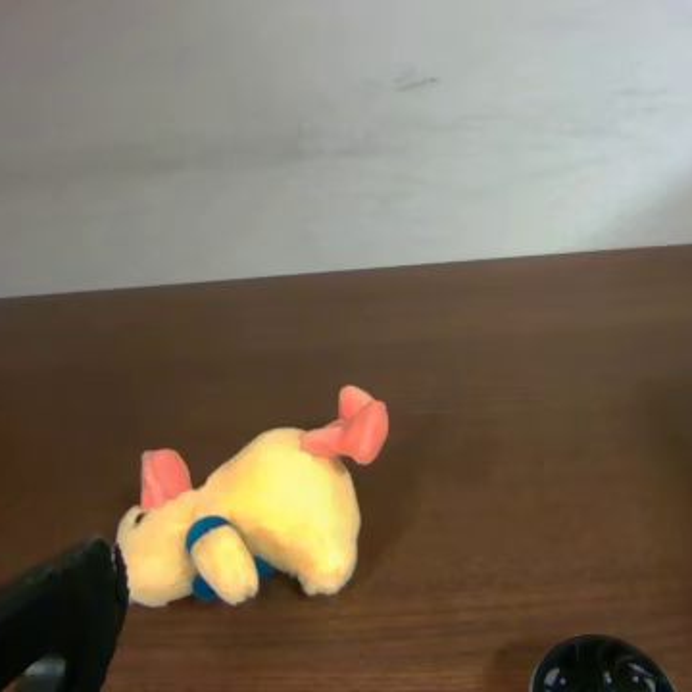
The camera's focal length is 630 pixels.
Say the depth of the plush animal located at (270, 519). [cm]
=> 28.3 cm
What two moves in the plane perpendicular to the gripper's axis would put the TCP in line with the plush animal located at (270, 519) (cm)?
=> 6.9 cm to the left; 12.2 cm down
